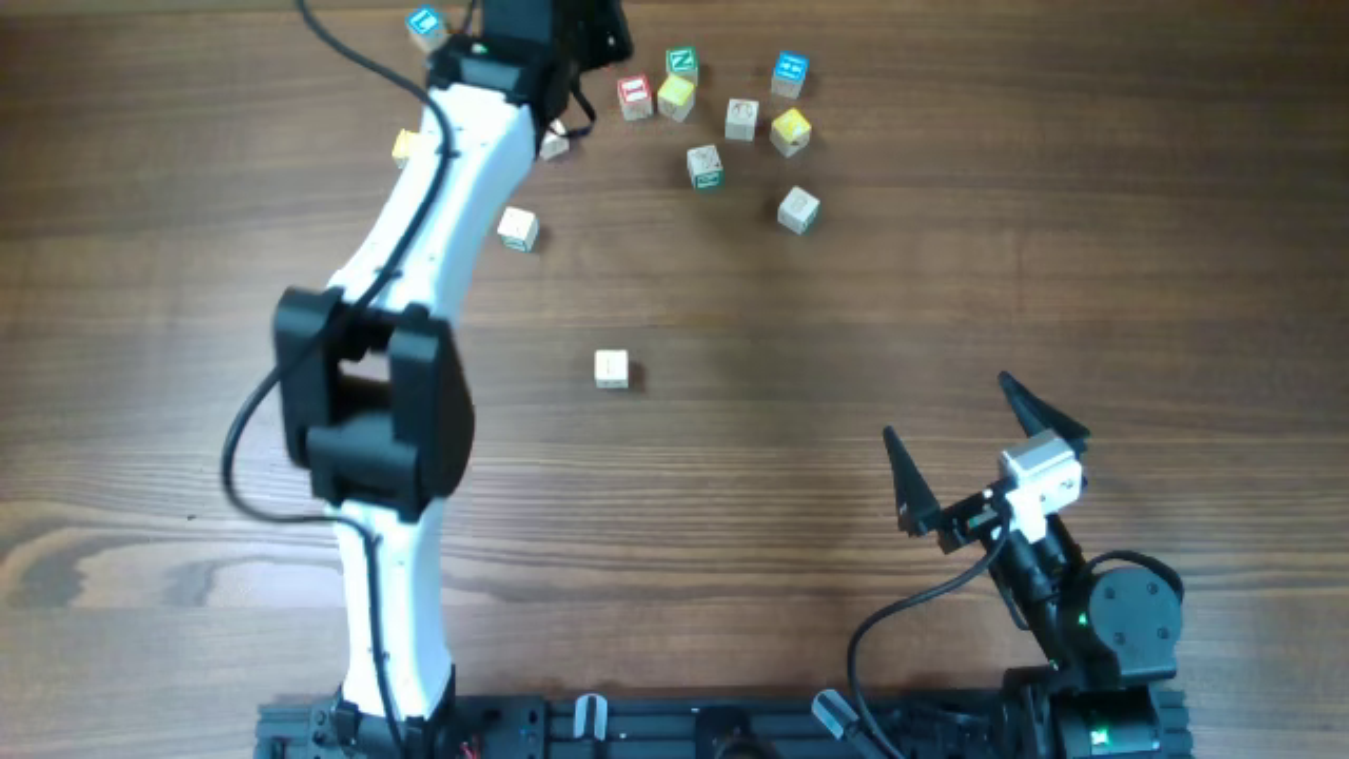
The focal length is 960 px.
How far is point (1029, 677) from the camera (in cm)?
69.9
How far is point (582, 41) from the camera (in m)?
0.744
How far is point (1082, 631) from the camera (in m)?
0.601
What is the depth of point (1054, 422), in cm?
69.0
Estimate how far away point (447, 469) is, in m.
0.559
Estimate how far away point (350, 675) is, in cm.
66.2
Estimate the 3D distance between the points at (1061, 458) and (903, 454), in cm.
11.5
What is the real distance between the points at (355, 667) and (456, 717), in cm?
9.9
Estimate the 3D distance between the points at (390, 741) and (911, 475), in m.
0.417
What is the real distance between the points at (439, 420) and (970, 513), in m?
0.372
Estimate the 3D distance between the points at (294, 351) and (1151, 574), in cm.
51.9
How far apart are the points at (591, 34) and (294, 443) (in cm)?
40.8
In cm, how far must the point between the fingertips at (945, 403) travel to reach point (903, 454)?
5.8
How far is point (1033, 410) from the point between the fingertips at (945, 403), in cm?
6.3
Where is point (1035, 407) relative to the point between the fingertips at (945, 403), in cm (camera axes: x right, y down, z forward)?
5.8, 0.2, -2.9
